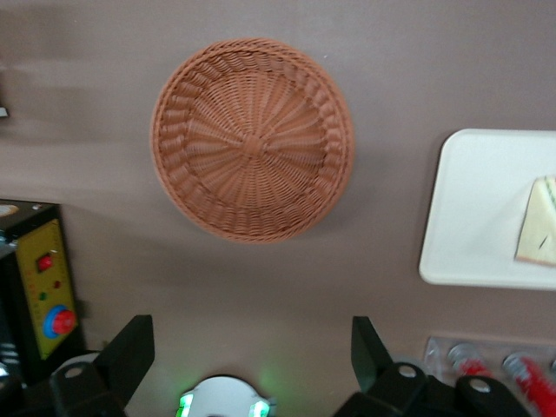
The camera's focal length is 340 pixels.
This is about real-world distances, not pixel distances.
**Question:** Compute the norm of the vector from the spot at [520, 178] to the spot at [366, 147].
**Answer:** 250 millimeters.

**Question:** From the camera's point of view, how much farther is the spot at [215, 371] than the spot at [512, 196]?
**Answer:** 175 millimeters.

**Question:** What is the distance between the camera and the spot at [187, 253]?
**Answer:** 617 millimeters.

